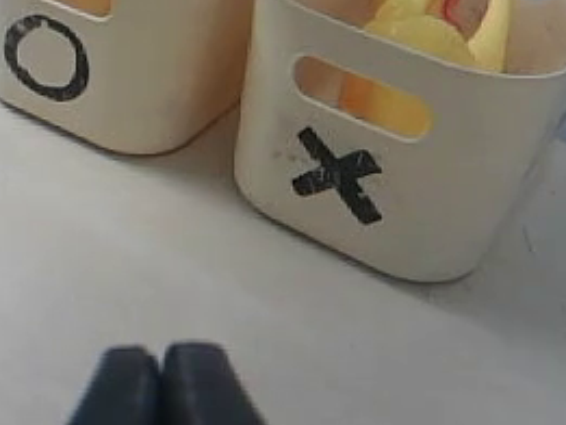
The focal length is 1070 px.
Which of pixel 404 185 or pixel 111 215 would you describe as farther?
pixel 111 215

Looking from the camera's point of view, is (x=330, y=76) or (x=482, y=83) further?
(x=330, y=76)

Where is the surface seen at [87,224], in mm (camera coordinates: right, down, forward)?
(-110, 7, 599)

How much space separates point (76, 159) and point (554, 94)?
0.914ft

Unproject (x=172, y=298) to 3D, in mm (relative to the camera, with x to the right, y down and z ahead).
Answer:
(-58, 45, 563)

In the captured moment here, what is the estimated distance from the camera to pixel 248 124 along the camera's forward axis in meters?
0.613

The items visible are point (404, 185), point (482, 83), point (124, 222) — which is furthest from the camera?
point (124, 222)

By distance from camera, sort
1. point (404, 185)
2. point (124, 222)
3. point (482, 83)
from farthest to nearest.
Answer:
point (124, 222)
point (404, 185)
point (482, 83)

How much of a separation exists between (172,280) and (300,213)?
0.288ft

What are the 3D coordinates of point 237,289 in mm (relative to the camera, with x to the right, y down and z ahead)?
(-25, 41, 578)

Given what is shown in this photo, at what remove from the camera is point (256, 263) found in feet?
1.969

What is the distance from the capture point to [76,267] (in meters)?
0.567

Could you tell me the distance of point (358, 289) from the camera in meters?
0.599

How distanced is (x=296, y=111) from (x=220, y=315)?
0.382 feet

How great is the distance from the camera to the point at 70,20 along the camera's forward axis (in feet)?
1.983

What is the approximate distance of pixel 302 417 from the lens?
0.514 m

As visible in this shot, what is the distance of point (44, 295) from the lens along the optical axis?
54.5cm

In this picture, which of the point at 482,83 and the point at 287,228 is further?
the point at 287,228

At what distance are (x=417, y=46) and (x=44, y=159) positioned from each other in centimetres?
23.1

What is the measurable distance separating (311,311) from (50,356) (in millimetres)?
142

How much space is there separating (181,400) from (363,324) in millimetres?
479

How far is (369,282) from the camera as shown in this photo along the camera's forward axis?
60.6 cm

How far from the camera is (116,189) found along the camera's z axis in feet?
2.065
